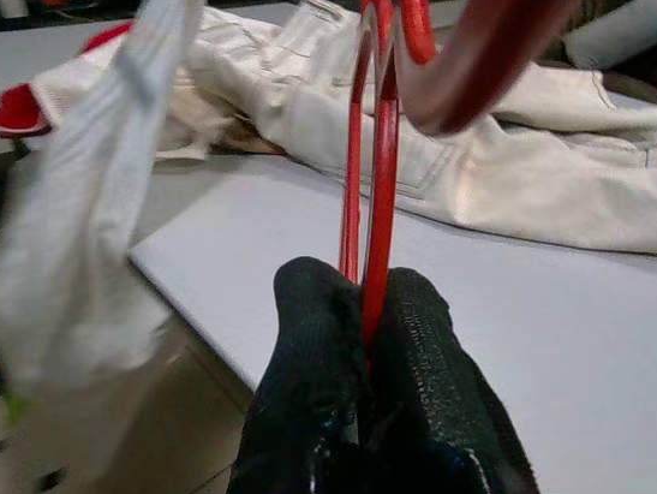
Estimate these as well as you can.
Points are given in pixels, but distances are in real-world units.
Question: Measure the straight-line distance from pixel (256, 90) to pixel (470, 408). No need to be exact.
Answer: approx. 16 in

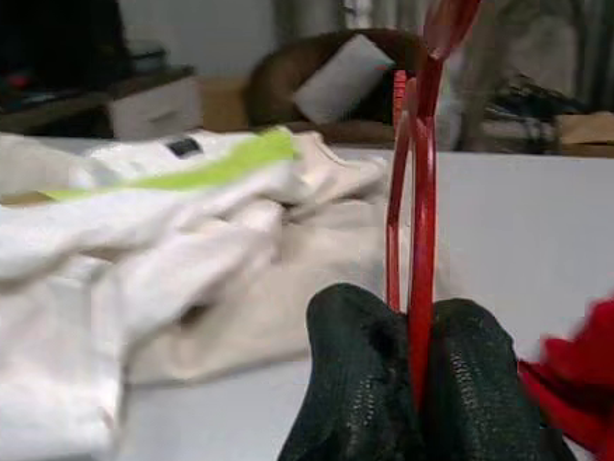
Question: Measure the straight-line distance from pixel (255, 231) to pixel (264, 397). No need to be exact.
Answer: approx. 5 in

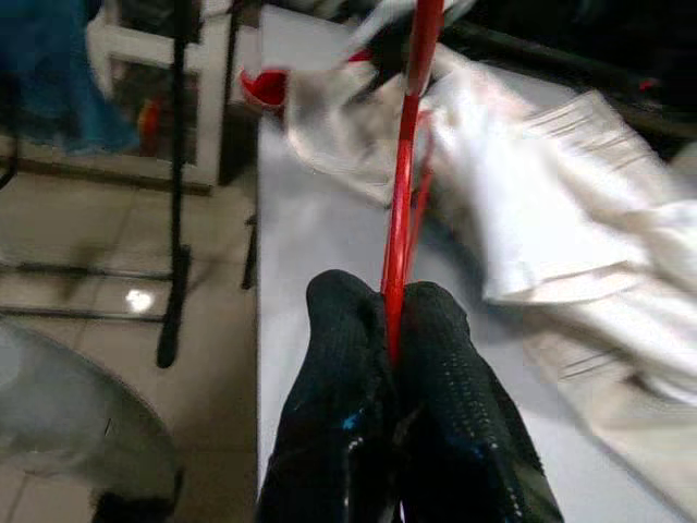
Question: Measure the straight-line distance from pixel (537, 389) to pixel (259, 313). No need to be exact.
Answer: approx. 7 in

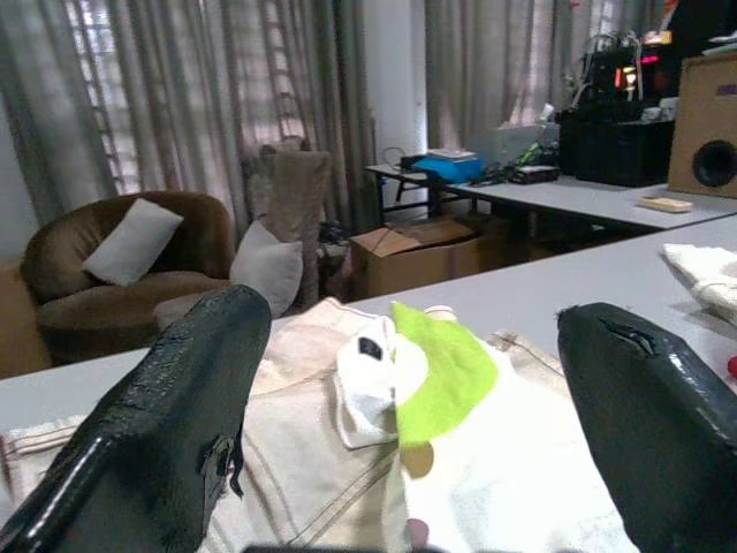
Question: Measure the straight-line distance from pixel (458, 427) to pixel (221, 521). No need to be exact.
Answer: approx. 6 in

